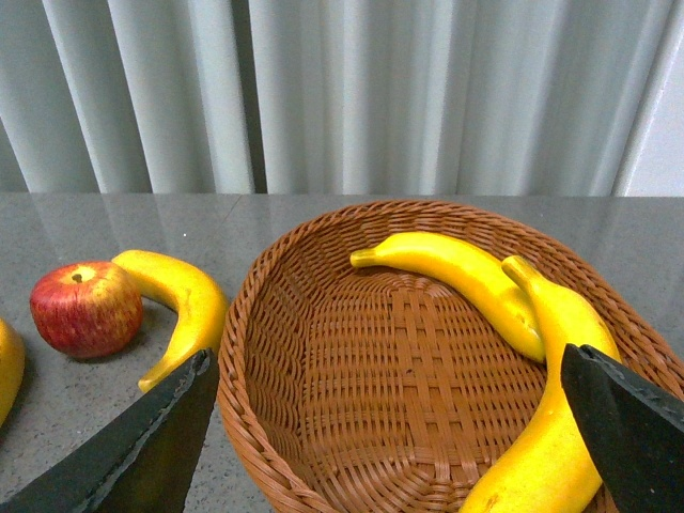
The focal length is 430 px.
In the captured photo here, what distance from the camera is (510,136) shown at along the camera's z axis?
604 millimetres

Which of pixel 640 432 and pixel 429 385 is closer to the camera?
pixel 640 432

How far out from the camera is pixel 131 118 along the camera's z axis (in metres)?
0.617

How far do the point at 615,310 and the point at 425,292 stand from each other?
0.489 feet

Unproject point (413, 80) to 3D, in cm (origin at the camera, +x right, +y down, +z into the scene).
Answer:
(9.6, -24.8, 58.1)

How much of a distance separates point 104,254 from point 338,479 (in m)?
0.378

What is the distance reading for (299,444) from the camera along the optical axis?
0.243 meters

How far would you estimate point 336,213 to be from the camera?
401mm

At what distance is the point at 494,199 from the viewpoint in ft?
2.023

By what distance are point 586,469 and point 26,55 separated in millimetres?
746

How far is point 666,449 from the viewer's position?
0.071m

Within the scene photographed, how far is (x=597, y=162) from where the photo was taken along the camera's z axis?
615 millimetres

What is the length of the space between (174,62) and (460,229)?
452 mm

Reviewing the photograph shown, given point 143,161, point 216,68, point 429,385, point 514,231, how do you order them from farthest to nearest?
point 143,161 > point 216,68 > point 514,231 > point 429,385

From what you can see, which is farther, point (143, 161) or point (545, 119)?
point (143, 161)

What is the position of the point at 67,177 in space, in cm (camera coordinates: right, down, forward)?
(-42.5, -13.0, 65.1)

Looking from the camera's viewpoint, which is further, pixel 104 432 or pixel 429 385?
pixel 429 385

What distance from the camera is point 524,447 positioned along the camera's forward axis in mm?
195

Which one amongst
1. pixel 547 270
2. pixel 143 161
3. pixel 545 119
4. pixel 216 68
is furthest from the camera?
pixel 143 161

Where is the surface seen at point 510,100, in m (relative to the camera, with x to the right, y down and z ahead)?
(0.229, -0.221, 0.581)

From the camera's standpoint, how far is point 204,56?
0.552m

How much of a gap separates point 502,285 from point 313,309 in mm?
152

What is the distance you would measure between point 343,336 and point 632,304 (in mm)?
269
